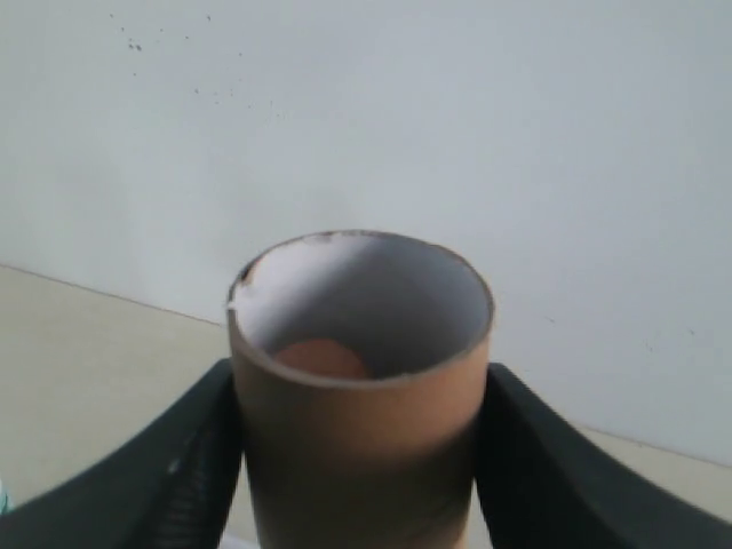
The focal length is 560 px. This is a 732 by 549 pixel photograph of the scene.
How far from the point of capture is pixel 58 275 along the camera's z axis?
80.8cm

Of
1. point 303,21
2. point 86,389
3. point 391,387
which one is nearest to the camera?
point 391,387

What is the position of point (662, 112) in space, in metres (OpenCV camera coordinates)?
(0.205, -0.095, 0.390)

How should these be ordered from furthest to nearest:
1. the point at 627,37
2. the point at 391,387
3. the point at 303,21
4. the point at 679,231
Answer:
the point at 303,21 → the point at 679,231 → the point at 627,37 → the point at 391,387

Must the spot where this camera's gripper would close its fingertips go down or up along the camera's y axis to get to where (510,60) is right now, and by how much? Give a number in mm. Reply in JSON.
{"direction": "up", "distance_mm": 173}

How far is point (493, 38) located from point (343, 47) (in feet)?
0.41

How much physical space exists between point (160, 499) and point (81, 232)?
29.67 inches

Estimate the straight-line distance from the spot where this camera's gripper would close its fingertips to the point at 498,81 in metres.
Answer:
0.36

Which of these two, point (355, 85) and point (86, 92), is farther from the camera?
point (86, 92)

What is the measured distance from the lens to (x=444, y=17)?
16.76 inches

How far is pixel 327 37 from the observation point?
18.62 inches

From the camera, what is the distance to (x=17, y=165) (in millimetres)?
733

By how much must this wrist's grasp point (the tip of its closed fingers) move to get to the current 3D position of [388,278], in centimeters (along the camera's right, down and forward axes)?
(0.6, -2.6, 0.4)

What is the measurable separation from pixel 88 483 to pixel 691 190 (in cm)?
43.2

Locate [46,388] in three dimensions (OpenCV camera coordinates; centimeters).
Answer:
(-34.0, 14.7, 60.8)

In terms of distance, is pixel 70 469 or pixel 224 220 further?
pixel 224 220

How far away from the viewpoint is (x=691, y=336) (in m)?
0.45

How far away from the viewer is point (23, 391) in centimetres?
60.4

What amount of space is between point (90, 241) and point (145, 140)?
0.665 ft

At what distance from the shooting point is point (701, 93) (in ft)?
1.23

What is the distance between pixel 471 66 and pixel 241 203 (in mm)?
282

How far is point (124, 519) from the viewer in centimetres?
6.2

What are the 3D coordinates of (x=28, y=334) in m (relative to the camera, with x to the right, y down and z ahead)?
(-0.413, 0.102, 0.699)

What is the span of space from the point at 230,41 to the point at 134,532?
0.52 m

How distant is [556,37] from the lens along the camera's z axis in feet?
1.31

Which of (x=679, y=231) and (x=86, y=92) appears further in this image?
(x=86, y=92)

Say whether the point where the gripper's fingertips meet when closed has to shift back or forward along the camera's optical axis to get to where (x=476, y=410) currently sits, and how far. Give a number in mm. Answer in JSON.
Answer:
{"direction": "back", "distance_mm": 19}
